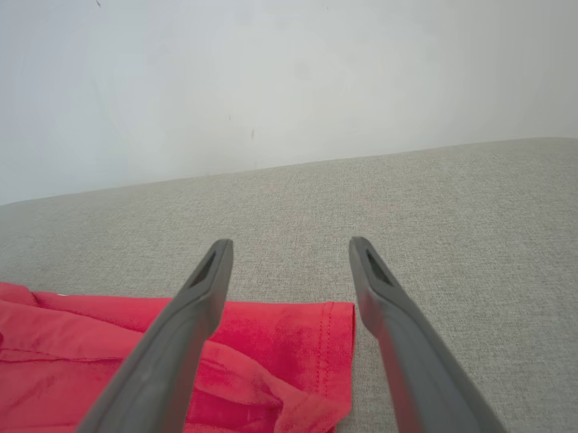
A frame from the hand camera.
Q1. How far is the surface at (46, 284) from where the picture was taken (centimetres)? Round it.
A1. 28

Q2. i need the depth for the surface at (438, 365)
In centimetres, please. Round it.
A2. 6

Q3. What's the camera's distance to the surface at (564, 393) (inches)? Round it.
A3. 5

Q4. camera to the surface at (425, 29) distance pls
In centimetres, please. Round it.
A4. 41

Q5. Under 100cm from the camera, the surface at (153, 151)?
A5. Yep.

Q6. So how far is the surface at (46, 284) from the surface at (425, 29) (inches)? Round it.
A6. 22

